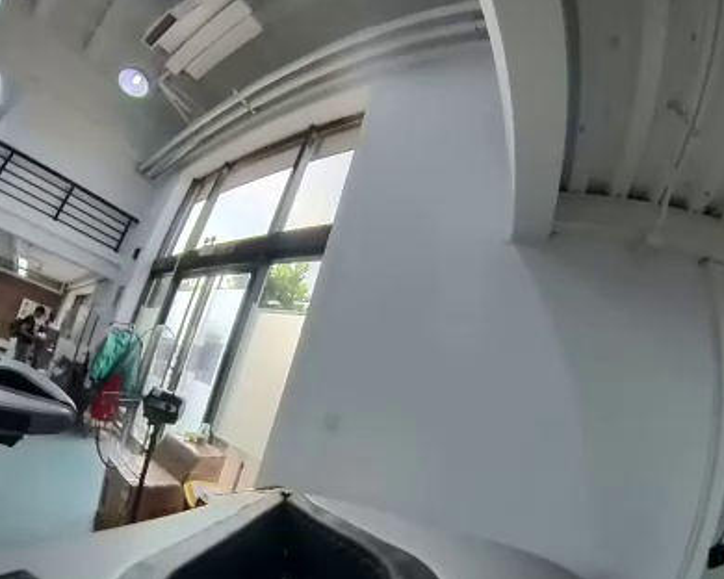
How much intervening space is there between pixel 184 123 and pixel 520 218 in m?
5.385

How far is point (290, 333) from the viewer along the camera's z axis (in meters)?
2.181

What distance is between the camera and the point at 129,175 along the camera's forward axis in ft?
13.627

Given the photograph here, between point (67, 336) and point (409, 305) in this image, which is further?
point (67, 336)

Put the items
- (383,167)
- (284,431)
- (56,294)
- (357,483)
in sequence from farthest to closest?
1. (56,294)
2. (383,167)
3. (284,431)
4. (357,483)

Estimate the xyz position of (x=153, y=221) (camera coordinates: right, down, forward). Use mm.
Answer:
(-3312, -1296, 3857)

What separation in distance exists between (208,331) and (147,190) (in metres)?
4.070

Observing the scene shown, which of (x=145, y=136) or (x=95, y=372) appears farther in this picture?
(x=145, y=136)

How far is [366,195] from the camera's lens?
2056 millimetres

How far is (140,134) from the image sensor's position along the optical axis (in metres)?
4.173

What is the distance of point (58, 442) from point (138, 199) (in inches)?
179.46

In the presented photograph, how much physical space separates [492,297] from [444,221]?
21.73 inches

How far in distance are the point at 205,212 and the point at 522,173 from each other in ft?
12.616

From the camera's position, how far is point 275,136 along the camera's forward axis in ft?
11.692

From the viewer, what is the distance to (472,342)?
1.353 meters

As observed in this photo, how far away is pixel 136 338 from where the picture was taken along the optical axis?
2.625 metres

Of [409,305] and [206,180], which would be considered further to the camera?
[206,180]

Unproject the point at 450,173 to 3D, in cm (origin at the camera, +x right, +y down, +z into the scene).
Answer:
(58.6, -76.2, 187.6)

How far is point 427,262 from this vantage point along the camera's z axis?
1.641 m

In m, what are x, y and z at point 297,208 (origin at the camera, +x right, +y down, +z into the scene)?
(-0.620, -0.834, 2.827)

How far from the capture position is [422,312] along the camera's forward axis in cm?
151.4

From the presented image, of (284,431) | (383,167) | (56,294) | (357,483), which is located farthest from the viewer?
(56,294)

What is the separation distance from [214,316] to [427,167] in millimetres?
2328
